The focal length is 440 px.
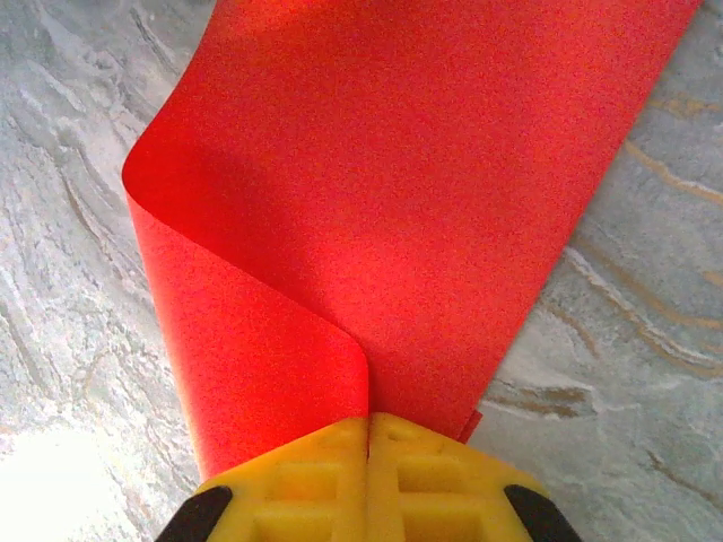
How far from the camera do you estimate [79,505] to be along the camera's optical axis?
14.4 centimetres

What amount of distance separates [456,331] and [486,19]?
5.8 cm

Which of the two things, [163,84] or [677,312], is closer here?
[677,312]

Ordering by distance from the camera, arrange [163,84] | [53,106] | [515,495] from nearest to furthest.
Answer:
[515,495] → [163,84] → [53,106]

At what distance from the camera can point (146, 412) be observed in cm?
12.7

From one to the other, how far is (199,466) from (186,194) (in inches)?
2.84

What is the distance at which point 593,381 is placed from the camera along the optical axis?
0.077 metres

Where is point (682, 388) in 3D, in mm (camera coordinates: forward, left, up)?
(72, -52, -19)

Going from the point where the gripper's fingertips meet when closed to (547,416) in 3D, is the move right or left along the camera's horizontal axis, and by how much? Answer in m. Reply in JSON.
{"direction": "right", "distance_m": 0.033}

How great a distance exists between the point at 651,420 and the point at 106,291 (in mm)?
140

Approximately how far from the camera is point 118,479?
0.135 meters

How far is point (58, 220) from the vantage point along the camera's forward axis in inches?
5.54

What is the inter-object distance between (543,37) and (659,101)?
0.071ft

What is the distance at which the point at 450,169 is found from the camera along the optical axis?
8.4cm

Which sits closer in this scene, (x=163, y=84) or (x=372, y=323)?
(x=372, y=323)

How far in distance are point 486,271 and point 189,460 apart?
96 millimetres

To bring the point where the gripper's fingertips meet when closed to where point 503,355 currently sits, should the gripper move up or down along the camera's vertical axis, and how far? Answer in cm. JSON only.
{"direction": "up", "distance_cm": 2.0}

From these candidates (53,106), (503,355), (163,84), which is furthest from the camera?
(53,106)

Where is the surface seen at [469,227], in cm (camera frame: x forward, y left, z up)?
(8.3, -2.0, 0.8)

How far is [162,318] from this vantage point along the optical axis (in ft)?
0.391

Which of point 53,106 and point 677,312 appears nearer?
point 677,312

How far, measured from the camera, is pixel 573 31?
0.073m

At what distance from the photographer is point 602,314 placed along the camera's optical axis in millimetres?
76

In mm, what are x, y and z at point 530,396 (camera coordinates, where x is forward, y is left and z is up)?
(82, -31, -23)

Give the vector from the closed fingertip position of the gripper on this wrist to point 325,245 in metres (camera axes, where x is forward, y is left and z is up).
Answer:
(0.002, 0.009, 0.041)

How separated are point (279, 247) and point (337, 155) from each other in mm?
25

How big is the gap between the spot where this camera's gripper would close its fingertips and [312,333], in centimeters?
2.5
